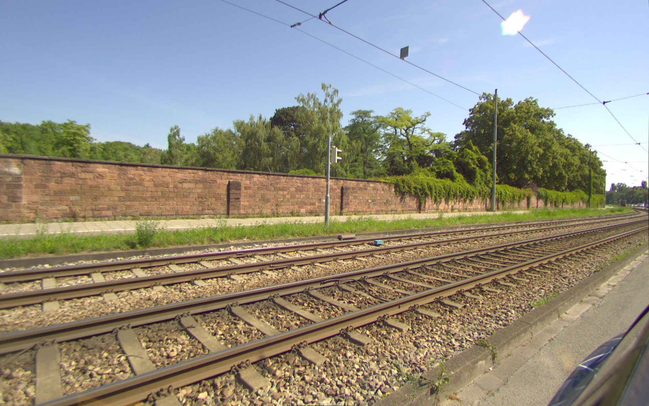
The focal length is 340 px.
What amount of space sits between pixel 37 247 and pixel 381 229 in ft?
32.6

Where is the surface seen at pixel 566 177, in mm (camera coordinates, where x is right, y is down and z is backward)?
(43259, -3710, -59035)

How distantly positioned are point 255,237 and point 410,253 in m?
4.27

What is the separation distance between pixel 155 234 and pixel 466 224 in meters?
14.2

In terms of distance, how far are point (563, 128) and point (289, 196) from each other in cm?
6640

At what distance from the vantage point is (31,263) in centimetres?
610

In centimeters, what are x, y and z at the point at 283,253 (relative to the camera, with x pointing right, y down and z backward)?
(-95, 134, -859)

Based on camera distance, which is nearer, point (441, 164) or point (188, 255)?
point (188, 255)

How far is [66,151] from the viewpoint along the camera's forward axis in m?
59.7

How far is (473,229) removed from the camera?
15403mm

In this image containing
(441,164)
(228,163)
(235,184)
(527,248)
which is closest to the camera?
(527,248)

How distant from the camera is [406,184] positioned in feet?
74.6

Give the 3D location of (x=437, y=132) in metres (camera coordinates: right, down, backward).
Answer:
(15.07, -8.18, -43.07)

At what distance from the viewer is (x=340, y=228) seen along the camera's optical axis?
1160cm

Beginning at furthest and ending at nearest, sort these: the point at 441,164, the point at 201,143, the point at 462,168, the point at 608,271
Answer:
1. the point at 201,143
2. the point at 462,168
3. the point at 441,164
4. the point at 608,271

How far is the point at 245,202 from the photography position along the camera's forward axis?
15.3 meters

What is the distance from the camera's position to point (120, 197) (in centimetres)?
1216

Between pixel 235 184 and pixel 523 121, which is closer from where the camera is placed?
pixel 235 184

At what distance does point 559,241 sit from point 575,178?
240ft

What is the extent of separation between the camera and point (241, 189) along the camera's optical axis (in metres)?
15.2

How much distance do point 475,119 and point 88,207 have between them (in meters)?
51.2

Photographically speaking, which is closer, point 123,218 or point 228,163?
point 123,218

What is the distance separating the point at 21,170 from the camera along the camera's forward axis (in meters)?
10.4
